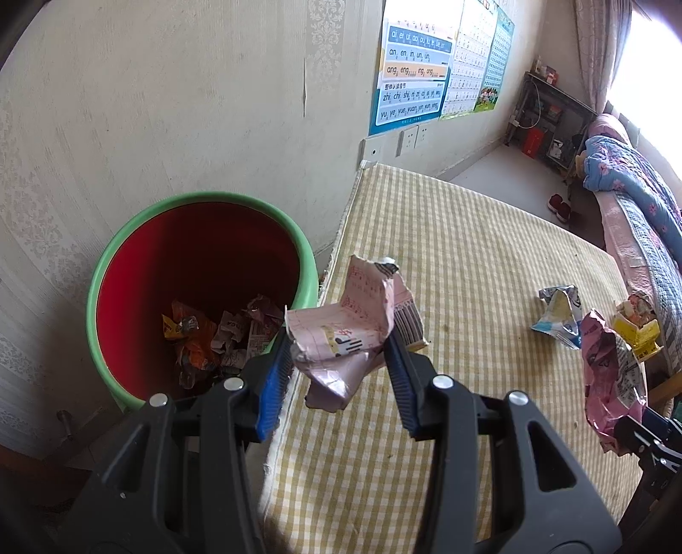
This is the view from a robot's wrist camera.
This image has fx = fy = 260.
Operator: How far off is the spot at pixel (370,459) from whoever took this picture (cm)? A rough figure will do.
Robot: About 15 cm from the camera.
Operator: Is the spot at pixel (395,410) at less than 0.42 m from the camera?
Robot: Yes.
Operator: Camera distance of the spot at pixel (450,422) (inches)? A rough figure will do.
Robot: 2 in, roughly.
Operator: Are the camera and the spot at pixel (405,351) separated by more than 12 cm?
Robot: No.
